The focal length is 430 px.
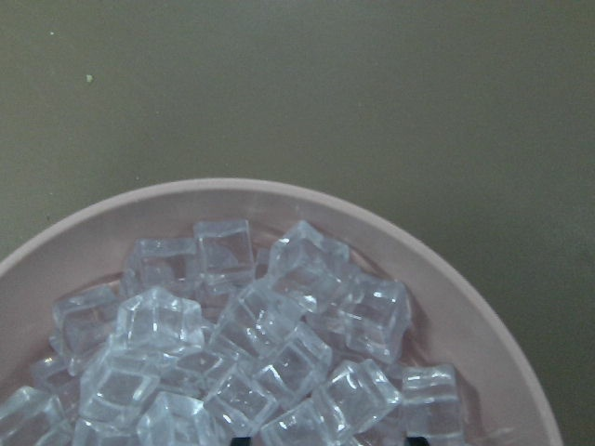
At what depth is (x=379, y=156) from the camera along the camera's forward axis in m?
0.23

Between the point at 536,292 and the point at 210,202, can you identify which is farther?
the point at 536,292

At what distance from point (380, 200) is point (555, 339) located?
11.4 cm

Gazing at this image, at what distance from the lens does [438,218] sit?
0.23 m

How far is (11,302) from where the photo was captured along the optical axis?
0.14m

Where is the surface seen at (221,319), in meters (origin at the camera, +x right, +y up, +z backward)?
(-0.029, -0.035, -0.162)

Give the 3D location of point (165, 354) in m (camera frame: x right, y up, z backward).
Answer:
(-0.049, -0.048, -0.160)

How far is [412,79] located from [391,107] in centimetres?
1.9

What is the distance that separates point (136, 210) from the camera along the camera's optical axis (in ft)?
0.46

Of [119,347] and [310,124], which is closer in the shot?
[119,347]

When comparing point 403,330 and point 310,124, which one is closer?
point 403,330

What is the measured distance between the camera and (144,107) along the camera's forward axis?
0.24m

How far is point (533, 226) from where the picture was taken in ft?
0.74

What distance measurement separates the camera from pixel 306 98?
0.772 ft

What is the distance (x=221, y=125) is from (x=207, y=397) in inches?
5.48

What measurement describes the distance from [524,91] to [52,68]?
0.851 ft

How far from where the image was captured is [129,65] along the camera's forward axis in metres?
0.24

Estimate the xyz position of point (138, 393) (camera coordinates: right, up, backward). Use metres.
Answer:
(-0.059, -0.062, -0.159)

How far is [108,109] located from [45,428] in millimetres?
160

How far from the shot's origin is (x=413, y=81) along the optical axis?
0.773ft

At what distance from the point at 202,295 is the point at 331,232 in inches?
2.10
